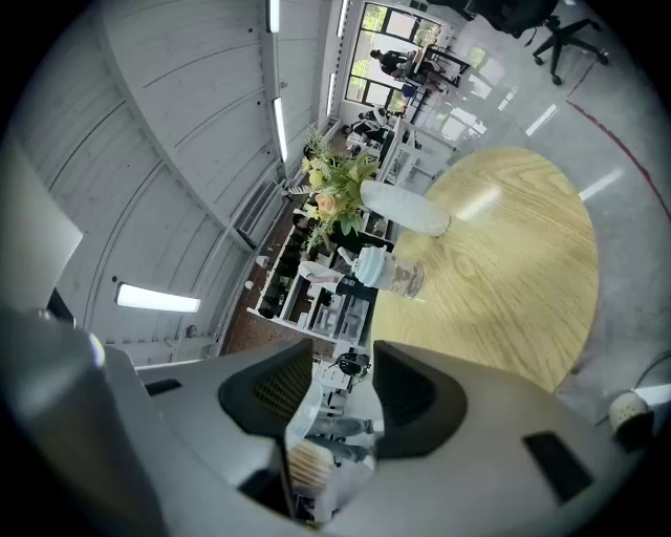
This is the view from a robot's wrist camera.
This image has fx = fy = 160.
Depth reading at point 284,269? Tell me briefly. Maybe 8.5ft.
In this image, which is closer: point 290,258 or point 458,203? Tell me briefly. Point 458,203, by the look of it.
In this photo, does point 296,320 lie less than 5ft from the point the shot was taken from? Write 1 for yes and 0 for no. 0
Range to point 306,200? Tell me briefly. 10.1ft.
